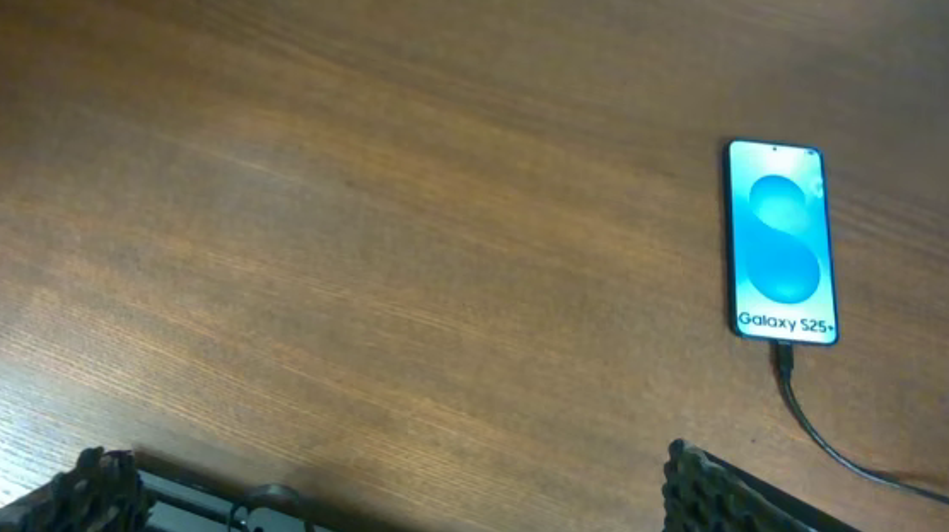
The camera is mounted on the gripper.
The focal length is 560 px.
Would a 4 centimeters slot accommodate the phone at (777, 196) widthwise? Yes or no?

No

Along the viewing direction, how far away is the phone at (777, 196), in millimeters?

Around 422 millimeters.

